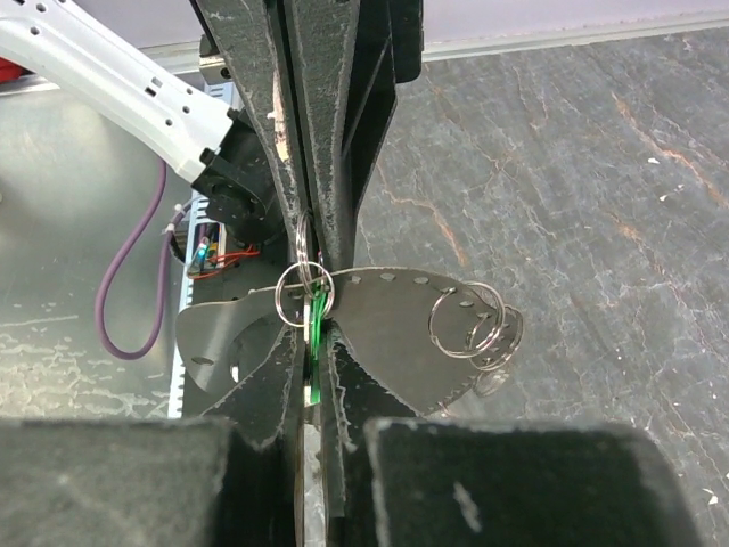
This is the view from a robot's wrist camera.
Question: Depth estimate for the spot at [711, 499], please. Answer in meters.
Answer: 0.416

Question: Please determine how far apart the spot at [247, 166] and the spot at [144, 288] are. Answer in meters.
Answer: 0.203

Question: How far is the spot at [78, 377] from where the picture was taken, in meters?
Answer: 0.472

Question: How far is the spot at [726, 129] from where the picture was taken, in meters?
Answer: 0.567

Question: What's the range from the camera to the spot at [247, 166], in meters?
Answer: 0.411

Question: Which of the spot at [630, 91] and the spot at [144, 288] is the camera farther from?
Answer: spot at [630, 91]

